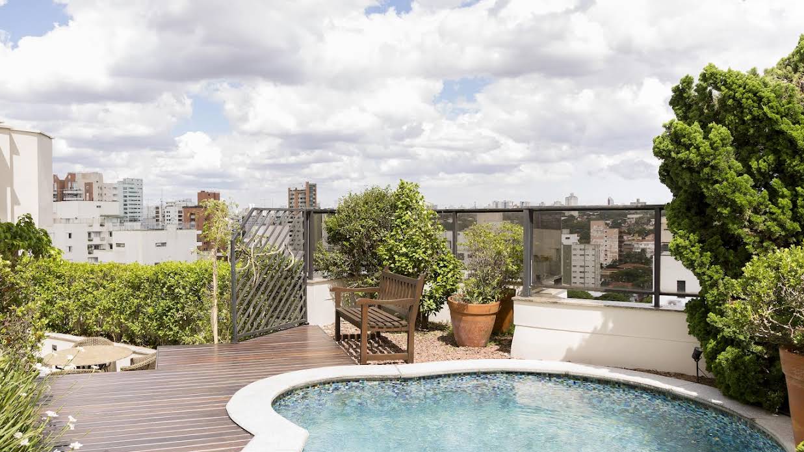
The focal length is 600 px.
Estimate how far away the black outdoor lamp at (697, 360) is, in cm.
619.1
